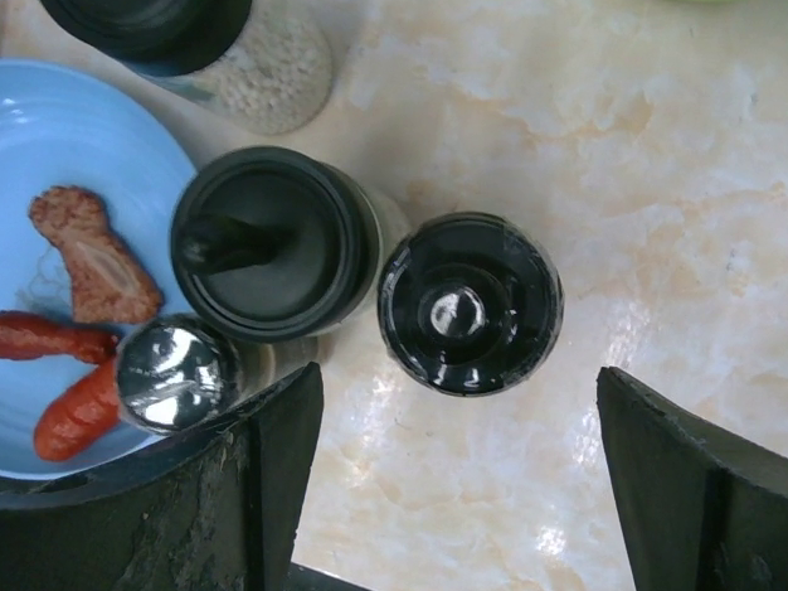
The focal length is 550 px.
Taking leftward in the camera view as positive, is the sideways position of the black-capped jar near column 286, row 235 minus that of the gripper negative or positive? Positive.
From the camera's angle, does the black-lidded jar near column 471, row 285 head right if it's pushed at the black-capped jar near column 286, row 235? No.
